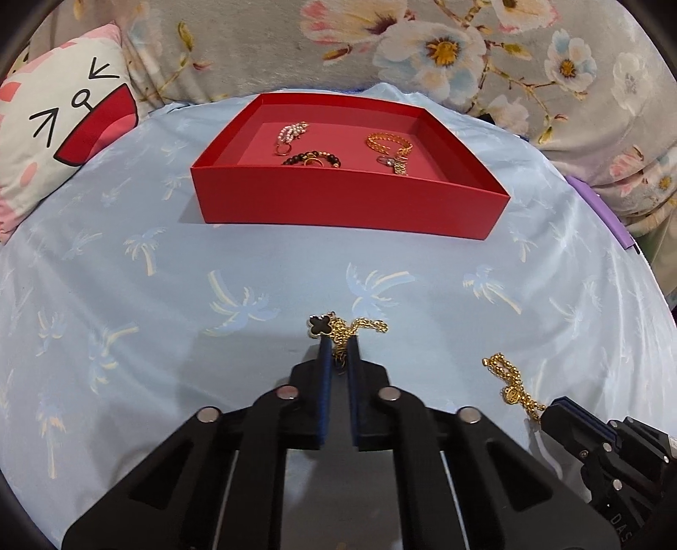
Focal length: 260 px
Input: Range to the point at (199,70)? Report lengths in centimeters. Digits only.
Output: 33
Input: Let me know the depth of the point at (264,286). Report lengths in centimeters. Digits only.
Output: 15
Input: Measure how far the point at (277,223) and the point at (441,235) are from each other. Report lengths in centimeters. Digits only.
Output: 13
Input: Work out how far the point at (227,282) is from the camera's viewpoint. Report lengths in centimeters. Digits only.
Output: 15
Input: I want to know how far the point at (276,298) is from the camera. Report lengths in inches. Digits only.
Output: 6
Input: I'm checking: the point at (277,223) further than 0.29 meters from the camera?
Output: No.
